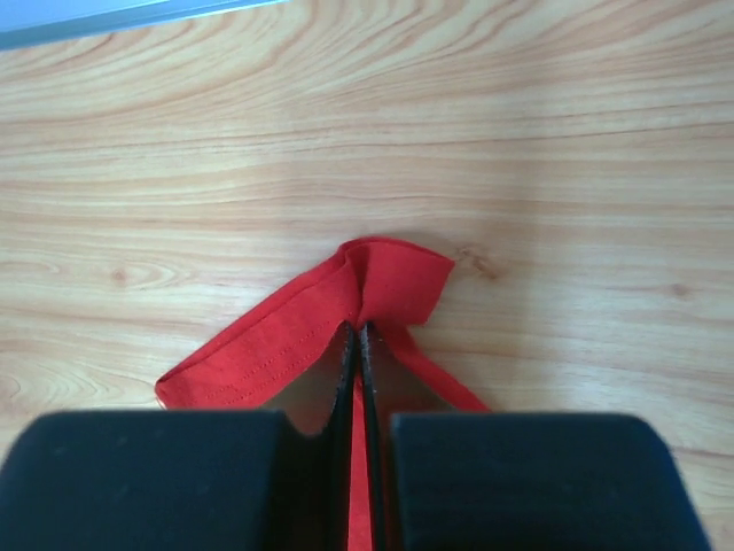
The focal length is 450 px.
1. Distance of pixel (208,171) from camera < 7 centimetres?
no
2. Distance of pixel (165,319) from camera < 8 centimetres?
no
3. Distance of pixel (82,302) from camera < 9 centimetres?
no
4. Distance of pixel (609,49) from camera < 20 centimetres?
yes
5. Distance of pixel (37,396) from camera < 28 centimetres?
yes
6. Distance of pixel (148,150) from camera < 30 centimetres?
yes
